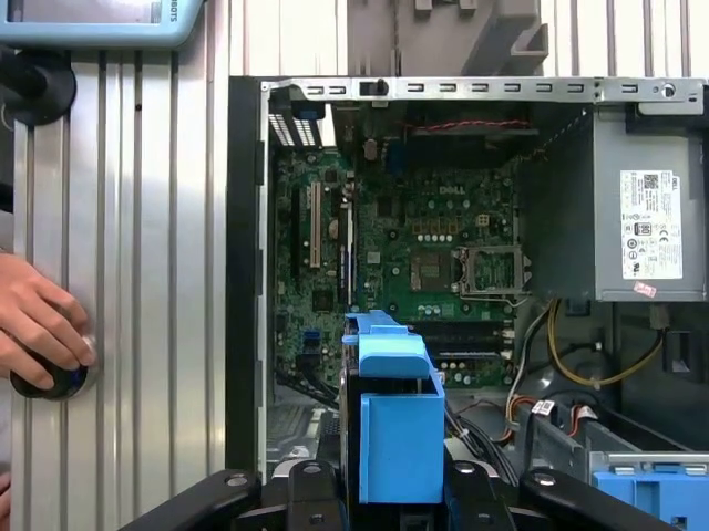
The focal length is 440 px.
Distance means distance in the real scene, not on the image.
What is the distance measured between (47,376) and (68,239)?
0.15 m

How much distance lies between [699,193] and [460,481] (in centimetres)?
31.7

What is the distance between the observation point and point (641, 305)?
413 millimetres

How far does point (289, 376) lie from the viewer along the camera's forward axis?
0.42m

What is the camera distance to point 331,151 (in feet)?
1.50

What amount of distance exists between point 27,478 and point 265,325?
386mm

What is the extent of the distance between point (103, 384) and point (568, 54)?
623 mm

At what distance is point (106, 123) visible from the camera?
0.48 meters

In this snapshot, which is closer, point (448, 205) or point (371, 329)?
point (371, 329)

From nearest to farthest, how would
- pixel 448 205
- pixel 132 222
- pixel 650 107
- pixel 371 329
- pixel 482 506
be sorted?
pixel 482 506 < pixel 371 329 < pixel 650 107 < pixel 448 205 < pixel 132 222

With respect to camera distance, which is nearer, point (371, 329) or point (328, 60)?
point (371, 329)

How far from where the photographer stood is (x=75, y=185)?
47.9 centimetres

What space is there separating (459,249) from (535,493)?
35.6 centimetres

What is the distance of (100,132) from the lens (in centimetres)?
48.1

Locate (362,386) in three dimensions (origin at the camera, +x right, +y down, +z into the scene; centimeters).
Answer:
(0.3, 3.1, 11.6)

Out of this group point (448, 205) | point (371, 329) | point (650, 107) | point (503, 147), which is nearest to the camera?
point (371, 329)

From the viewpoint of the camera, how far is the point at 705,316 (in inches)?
12.29

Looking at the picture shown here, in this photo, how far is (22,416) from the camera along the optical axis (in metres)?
0.47

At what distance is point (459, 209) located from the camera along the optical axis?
17.80 inches

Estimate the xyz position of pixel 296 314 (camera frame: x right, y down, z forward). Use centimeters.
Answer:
(-5.7, 4.5, 45.1)

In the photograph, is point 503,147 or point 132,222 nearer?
point 503,147

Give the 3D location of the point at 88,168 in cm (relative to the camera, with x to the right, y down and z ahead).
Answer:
(-29.1, -11.2, 48.0)

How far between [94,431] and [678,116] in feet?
1.98
